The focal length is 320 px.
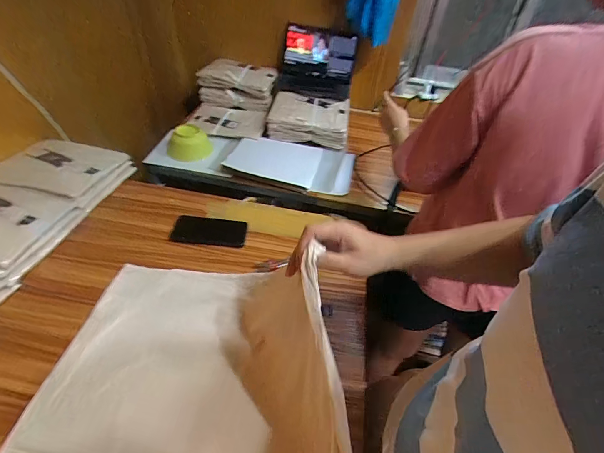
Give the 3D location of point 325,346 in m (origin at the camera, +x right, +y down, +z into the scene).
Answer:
(0.029, 0.147, 0.397)

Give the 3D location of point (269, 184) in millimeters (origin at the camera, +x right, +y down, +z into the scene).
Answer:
(-89, -116, 893)

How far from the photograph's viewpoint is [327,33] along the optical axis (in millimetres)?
1114

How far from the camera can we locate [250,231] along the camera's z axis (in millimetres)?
771

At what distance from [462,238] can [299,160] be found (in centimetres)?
73.0

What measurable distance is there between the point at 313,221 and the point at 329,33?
2.385ft

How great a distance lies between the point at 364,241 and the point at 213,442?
0.360m

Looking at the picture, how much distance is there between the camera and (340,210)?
0.914m

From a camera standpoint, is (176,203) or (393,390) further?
(176,203)

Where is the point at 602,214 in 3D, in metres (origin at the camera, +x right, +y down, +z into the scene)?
(0.204, -0.008, 0.220)

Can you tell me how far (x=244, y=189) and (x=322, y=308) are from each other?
61.4 centimetres

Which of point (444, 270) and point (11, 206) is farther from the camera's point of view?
point (11, 206)

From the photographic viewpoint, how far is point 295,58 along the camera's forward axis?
1174 millimetres

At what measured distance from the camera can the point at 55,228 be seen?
2.170ft

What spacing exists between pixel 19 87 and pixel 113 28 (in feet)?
1.510

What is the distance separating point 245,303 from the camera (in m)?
0.610

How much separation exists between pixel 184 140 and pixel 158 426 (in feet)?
2.331

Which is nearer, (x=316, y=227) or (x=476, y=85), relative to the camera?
(x=316, y=227)

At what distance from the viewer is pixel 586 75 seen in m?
0.434

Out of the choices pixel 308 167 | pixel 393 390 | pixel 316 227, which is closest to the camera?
pixel 316 227

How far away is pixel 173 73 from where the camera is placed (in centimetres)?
121.0

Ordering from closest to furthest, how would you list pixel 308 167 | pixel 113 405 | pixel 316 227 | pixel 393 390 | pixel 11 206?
pixel 316 227 < pixel 113 405 < pixel 393 390 < pixel 11 206 < pixel 308 167

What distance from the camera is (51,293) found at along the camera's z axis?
1.996 ft
